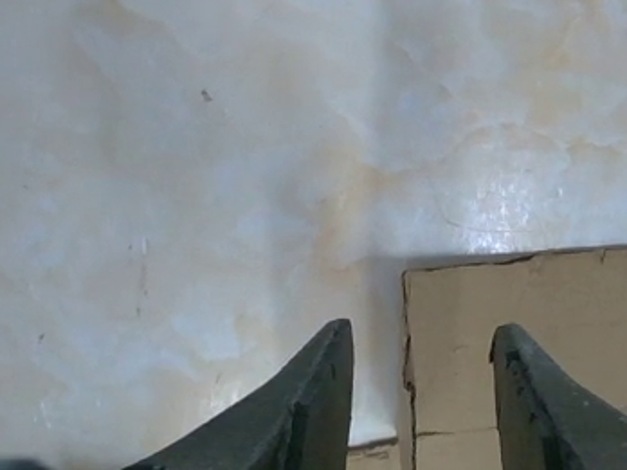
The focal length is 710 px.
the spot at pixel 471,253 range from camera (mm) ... 210
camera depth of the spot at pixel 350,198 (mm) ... 202
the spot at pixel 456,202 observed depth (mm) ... 205
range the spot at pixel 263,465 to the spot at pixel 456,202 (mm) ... 139
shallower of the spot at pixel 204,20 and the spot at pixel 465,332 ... spot at pixel 204,20
